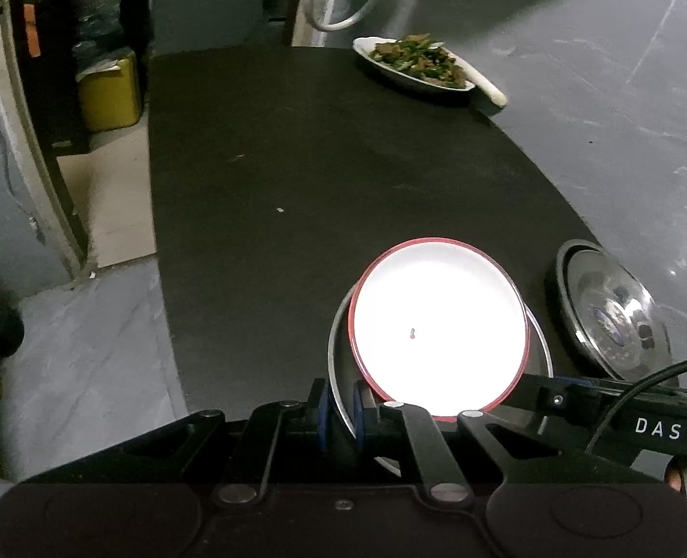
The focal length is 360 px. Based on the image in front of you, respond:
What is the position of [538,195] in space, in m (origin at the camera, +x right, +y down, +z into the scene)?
(0.247, -0.109, 0.405)

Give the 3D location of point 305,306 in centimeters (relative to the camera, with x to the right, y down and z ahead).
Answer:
(-2.6, 1.8, 24.2)

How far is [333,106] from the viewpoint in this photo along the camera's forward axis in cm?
40.6

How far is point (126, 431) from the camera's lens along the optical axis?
2.581 ft

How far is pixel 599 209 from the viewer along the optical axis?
1.265ft

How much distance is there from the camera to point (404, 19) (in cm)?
60.7

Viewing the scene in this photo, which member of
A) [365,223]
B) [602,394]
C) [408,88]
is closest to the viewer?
[602,394]

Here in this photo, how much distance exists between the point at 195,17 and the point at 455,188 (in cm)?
102.2

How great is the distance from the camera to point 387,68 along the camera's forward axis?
440 mm

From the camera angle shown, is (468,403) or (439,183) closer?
(468,403)

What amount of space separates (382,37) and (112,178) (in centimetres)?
119.1

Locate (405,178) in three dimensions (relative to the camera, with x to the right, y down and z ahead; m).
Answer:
(0.062, -0.100, 0.349)

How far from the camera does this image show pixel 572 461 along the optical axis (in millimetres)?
59

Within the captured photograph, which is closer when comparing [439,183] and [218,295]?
[218,295]

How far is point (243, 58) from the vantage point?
451mm

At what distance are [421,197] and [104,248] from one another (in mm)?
1174

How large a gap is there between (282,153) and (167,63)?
0.292 meters

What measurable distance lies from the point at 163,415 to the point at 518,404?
3.067 ft

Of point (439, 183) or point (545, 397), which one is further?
point (439, 183)

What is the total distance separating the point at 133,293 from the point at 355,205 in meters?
0.993

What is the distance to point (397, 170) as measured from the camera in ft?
1.159

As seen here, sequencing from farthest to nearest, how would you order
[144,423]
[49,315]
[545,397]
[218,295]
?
1. [49,315]
2. [144,423]
3. [218,295]
4. [545,397]

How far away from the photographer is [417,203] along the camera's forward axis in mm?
330
